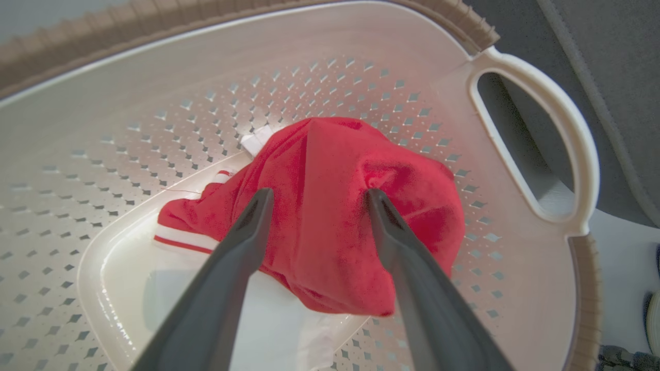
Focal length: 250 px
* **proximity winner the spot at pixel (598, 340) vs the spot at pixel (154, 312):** the spot at pixel (598, 340)
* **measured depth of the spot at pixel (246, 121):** 0.175 m
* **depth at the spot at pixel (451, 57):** 0.137 m
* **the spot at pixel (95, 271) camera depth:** 0.174 m
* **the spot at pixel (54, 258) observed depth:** 0.140 m
